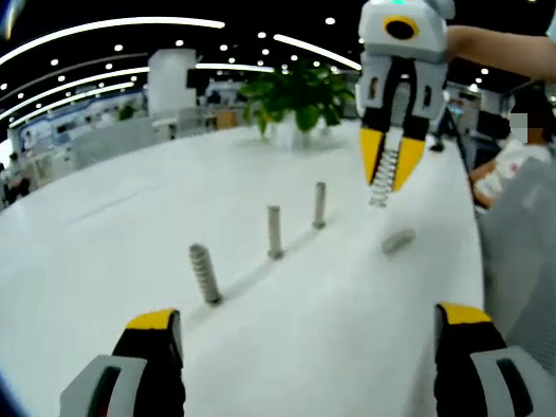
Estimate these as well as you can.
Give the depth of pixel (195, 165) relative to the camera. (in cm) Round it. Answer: 56
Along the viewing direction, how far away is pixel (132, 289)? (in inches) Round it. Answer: 7
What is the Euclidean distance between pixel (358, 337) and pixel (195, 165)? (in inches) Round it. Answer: 21
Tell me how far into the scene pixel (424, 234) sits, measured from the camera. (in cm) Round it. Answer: 25
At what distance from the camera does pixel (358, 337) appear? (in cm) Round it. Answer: 14
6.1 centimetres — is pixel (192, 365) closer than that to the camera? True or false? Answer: False
